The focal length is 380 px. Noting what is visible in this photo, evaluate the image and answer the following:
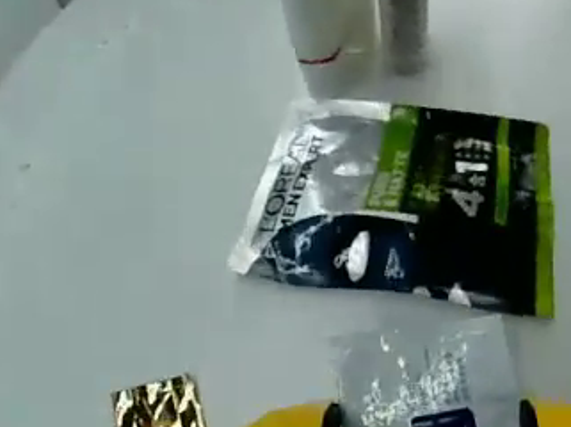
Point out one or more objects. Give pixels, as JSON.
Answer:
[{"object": "clear sample sachet", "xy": [417, 411]}, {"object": "white table", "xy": [79, 198]}]

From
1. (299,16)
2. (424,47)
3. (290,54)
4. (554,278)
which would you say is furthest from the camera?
(290,54)

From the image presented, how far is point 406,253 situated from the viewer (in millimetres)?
166

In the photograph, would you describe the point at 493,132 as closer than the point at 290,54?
Yes

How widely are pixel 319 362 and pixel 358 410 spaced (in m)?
0.044

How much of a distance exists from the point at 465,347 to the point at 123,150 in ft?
0.917

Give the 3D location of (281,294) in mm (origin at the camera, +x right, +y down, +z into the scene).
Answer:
(-3, 38, 180)

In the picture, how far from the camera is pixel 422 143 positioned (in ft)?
0.640

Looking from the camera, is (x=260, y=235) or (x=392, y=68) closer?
(x=260, y=235)

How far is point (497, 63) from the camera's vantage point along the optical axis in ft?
0.711

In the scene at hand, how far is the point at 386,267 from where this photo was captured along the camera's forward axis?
166 mm

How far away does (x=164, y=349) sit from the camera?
18.7cm

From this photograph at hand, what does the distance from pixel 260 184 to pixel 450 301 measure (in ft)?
0.403

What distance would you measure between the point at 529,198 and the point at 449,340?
0.095 m

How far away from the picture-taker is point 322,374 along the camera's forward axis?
0.155 metres

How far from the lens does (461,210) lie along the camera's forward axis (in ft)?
0.549

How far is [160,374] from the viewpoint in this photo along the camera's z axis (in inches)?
7.13

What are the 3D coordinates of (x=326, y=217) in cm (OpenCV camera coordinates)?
(2.1, 0.2, 19.0)
